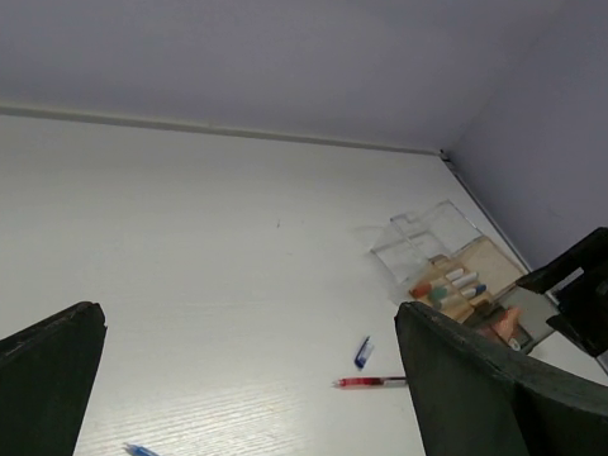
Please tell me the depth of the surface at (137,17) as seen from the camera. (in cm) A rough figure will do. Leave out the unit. 64
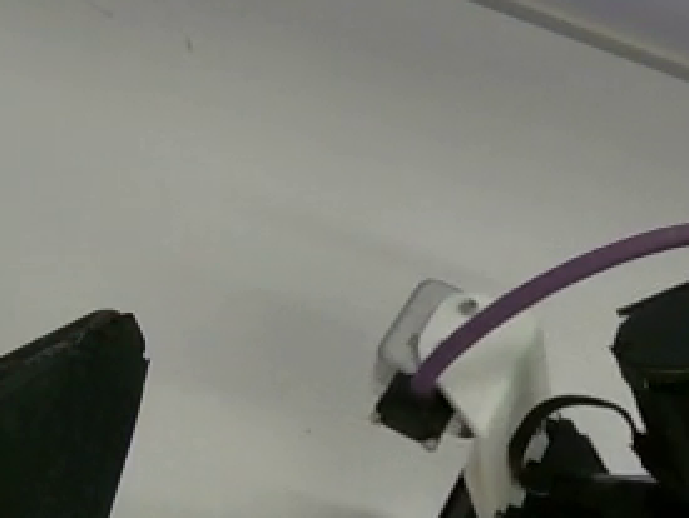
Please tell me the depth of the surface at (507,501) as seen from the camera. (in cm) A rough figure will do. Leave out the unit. 33
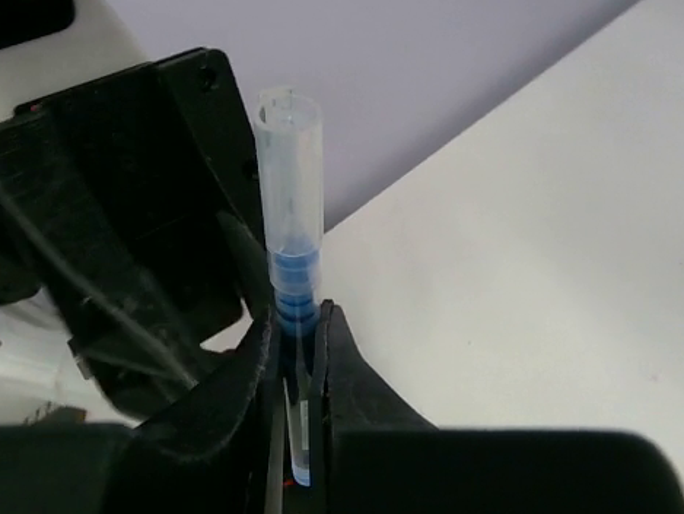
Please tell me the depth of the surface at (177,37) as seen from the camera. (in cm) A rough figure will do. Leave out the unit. 57
